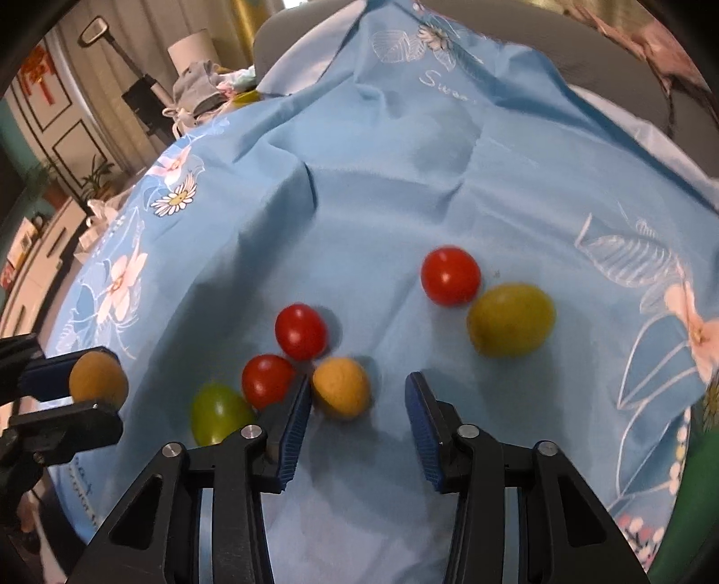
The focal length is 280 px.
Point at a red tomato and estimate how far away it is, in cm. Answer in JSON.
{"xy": [450, 272], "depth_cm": 12.6}
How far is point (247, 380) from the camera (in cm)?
11.7
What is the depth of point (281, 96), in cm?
38.1
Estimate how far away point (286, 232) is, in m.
0.171
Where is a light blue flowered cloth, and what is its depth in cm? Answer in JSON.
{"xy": [432, 134], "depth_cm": 17.2}
